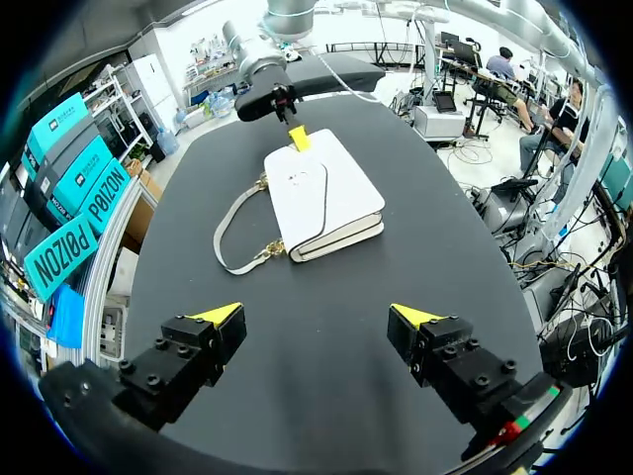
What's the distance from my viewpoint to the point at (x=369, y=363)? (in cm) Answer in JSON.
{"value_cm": 20}
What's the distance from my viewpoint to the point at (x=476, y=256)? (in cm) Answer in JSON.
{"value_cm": 24}
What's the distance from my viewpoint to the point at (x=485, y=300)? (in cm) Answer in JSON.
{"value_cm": 20}
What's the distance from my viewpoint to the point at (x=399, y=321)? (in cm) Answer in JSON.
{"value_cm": 9}
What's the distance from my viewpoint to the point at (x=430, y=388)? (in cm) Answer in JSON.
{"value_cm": 16}
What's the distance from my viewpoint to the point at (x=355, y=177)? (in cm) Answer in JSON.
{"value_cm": 27}
